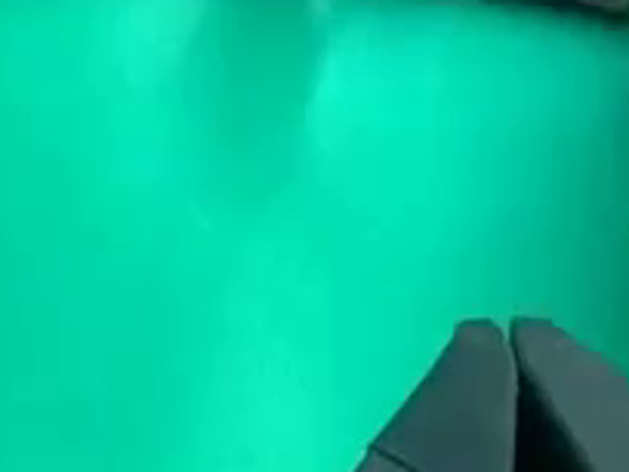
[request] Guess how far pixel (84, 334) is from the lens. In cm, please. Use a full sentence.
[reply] Pixel (84, 334) has a depth from the camera of 43.9 cm.
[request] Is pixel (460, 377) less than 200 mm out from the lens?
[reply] Yes.
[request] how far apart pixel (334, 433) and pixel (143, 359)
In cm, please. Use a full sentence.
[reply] A straight line from pixel (334, 433) to pixel (143, 359) would be 8.7 cm long.
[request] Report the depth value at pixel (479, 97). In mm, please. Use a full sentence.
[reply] The distance between the lens and pixel (479, 97) is 604 mm.
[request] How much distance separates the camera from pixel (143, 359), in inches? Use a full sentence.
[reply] The depth of pixel (143, 359) is 17.2 in.
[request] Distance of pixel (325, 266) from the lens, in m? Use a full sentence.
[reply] Looking through the camera, pixel (325, 266) is about 0.491 m away.
